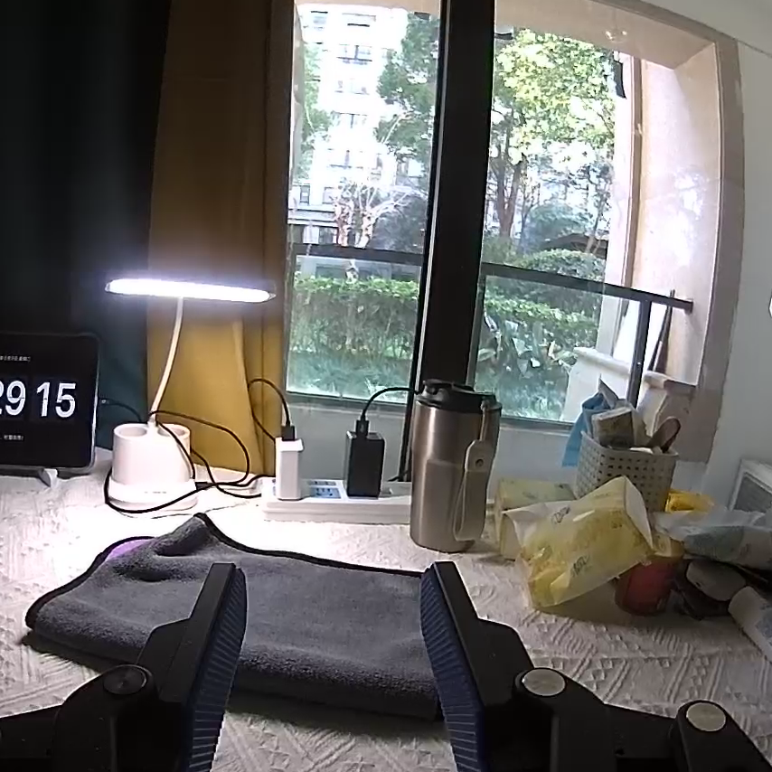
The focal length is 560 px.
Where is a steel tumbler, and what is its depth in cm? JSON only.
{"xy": [449, 466], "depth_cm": 53.8}
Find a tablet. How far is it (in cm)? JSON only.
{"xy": [8, 400], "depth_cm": 62.5}
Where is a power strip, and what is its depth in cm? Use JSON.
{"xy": [330, 503], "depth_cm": 61.1}
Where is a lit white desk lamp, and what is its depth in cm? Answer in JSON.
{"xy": [159, 463], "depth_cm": 63.0}
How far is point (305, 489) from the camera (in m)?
0.64
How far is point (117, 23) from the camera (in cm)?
51.2
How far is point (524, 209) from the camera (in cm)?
243.0
